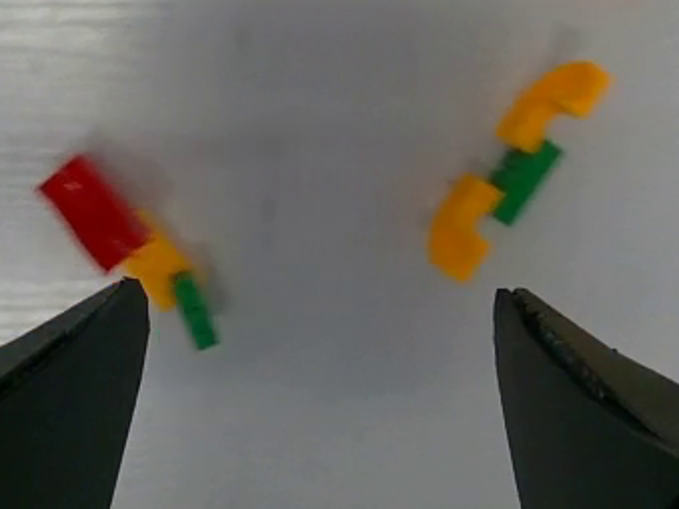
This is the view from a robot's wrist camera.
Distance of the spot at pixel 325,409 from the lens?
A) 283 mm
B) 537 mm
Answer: A)
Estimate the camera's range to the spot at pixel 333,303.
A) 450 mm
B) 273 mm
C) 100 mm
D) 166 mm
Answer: B)
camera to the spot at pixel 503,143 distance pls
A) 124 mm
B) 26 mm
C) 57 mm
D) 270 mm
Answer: D)
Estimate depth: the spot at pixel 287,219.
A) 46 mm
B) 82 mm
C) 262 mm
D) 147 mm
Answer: C)
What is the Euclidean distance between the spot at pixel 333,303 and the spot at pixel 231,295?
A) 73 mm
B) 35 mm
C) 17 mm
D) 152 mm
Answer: B)
